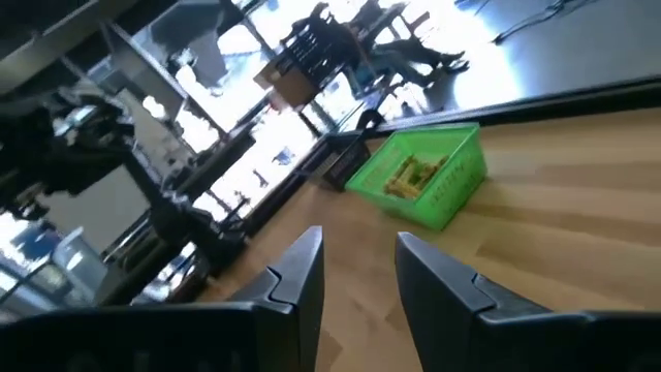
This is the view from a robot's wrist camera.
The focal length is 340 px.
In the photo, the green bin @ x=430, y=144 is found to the right of the gripper.
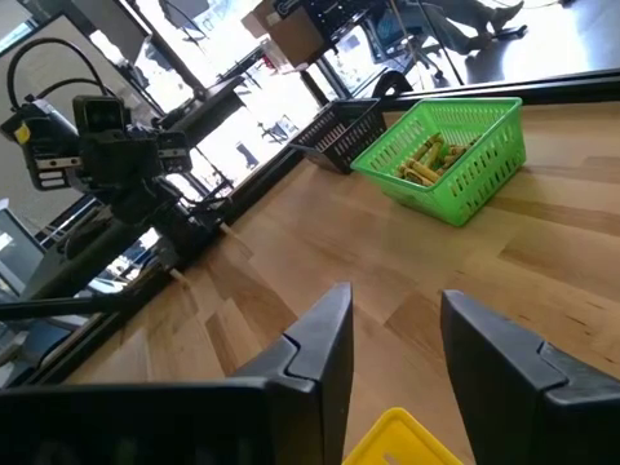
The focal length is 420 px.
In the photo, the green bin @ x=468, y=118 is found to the right of the gripper.
